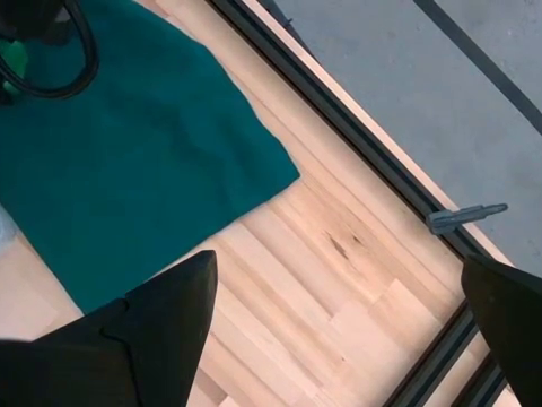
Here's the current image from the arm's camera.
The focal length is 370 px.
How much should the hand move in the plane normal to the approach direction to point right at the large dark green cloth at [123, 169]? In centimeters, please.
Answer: It's 17.3 cm left and 3.0 cm down.
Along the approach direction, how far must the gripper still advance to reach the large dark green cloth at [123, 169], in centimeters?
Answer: Still 22.6 cm.
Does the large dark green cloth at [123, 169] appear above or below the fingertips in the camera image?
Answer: In the camera image, the large dark green cloth at [123, 169] is above the fingertips.
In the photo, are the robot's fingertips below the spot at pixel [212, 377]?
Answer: No.
